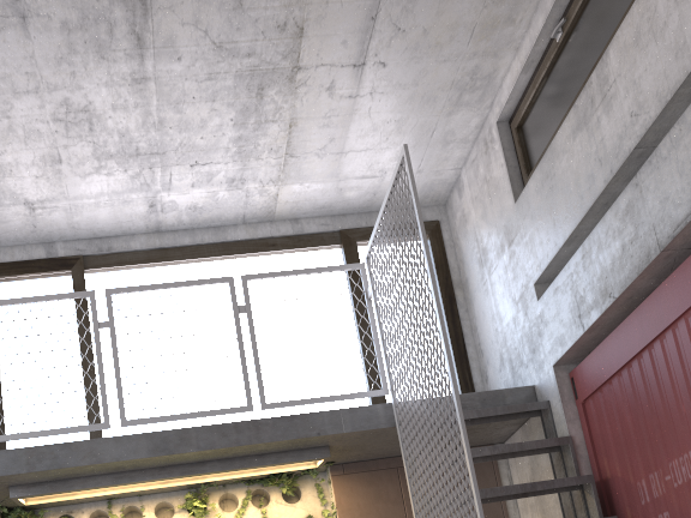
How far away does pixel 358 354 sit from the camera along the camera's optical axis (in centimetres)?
796

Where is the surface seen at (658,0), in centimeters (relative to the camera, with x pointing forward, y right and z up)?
(511, 142, 115)

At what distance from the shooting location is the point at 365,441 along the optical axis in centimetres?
691

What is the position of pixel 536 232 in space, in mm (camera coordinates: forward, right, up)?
(6738, 1191, 155)

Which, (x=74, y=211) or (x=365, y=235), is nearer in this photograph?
(x=74, y=211)

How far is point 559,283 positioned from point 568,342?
357 mm

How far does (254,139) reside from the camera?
23.7ft

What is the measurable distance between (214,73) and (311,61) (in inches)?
23.0

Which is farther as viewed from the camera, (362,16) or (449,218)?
(449,218)

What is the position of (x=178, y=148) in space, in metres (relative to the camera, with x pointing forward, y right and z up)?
(7.15, -1.11, 0.72)

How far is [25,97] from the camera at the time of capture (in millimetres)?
6366

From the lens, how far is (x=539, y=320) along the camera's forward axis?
6791mm

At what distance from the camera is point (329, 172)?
7.80 m

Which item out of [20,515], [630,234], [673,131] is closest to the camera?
[673,131]

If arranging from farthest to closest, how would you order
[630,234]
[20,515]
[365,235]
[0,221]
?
[365,235] → [0,221] → [20,515] → [630,234]

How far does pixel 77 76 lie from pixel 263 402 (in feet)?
7.29

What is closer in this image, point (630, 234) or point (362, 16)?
point (630, 234)

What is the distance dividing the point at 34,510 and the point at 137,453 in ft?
4.14

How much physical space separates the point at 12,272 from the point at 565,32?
423 centimetres

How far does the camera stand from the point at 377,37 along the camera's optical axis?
6480 millimetres

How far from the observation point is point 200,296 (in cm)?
799

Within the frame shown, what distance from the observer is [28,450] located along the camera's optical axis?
20.6 ft

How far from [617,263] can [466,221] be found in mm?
2535
